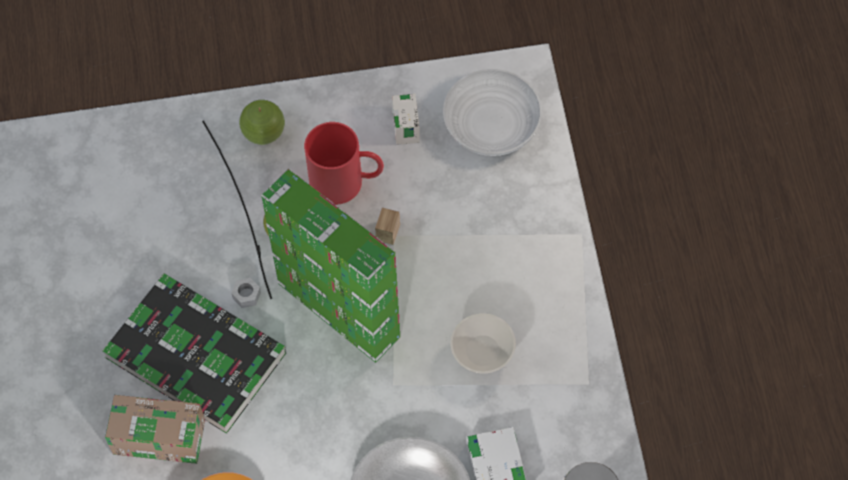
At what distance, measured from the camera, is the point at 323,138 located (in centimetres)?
290.7

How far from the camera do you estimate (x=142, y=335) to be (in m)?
2.809

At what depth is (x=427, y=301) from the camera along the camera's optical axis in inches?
112.47

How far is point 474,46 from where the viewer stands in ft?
12.687

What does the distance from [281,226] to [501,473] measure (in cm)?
48.0

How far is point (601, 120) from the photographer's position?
12.406 feet

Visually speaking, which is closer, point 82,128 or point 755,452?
point 82,128

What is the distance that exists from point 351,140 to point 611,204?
93.8 centimetres

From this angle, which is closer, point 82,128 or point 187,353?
point 187,353

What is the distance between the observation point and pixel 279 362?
9.228 feet

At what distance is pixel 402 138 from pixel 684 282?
875 mm

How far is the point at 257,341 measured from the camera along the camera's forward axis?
2.802 meters

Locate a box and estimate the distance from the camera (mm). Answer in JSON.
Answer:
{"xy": [155, 429], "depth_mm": 2691}

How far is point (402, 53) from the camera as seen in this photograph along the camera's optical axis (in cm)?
386.2

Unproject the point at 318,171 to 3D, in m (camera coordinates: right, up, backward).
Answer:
(-0.162, 0.105, -2.851)

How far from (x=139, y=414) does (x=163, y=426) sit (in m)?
0.041

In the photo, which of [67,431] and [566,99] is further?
[566,99]

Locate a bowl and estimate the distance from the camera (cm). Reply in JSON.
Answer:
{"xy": [492, 112], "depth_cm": 300.6}

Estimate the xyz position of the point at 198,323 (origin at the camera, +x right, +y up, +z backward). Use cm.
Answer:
(-34.2, -12.6, -281.7)
